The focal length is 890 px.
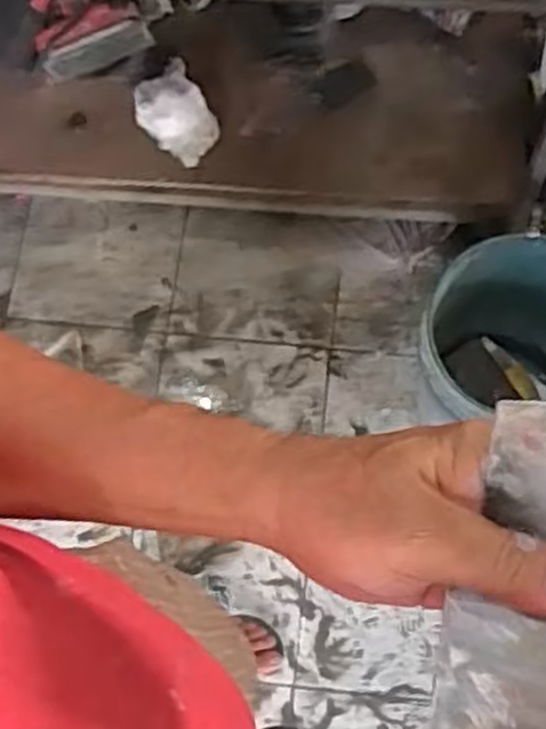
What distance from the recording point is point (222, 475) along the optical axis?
13.34 inches

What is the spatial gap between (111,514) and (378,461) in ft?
0.396

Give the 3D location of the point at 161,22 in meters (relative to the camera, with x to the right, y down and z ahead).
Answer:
(-0.204, -0.619, 1.792)

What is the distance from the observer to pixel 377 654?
1.413 meters

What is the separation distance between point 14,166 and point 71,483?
4.602 ft

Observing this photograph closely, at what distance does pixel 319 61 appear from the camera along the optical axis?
5.613 ft

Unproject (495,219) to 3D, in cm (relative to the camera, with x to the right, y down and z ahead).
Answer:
(39.6, -24.6, 162.8)

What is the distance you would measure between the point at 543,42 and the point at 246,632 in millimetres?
1366

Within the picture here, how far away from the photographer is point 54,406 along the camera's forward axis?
14.44 inches

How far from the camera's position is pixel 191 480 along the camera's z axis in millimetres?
344

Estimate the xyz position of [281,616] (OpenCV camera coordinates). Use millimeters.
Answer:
(14, 423, 1434)

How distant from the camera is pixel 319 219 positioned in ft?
5.740

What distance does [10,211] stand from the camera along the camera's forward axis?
181.0cm

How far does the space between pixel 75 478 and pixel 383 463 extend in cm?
12.8

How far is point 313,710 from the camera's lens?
1.372 metres

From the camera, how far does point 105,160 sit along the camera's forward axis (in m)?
1.662
